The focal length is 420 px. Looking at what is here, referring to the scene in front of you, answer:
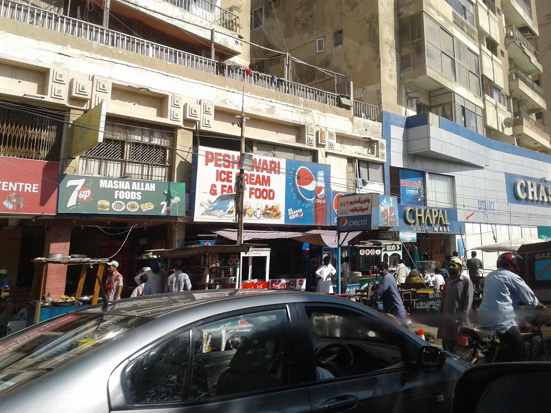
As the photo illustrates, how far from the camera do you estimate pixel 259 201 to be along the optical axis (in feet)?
48.0

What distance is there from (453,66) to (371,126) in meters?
7.29

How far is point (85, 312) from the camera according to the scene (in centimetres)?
256

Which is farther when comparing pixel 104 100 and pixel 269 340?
pixel 104 100

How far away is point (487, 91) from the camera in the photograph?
26641 mm

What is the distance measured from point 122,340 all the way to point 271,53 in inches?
906

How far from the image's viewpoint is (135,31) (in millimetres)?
14648

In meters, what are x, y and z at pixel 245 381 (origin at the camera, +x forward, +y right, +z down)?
(2.22, -0.16, 0.92)

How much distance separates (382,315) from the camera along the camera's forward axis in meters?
3.07

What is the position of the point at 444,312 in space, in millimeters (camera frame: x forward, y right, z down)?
(5715, 2281, 1439)

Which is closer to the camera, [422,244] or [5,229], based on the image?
[5,229]

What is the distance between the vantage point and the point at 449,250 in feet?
71.5

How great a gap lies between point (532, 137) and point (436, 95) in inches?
501

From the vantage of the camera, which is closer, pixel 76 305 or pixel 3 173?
pixel 76 305

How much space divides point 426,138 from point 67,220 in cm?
1546

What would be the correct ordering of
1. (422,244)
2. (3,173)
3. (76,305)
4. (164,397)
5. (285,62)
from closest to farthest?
1. (164,397)
2. (76,305)
3. (3,173)
4. (285,62)
5. (422,244)

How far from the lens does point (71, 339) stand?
2.16m

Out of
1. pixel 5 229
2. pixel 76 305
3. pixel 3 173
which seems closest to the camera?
pixel 76 305

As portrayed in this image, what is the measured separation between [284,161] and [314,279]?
4.43 meters

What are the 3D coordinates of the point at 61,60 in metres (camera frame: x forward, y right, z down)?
(11.78, -5.97, -4.08)

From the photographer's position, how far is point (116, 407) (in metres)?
1.73

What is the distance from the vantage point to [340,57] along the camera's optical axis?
21422 millimetres

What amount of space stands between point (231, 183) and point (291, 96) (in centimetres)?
483
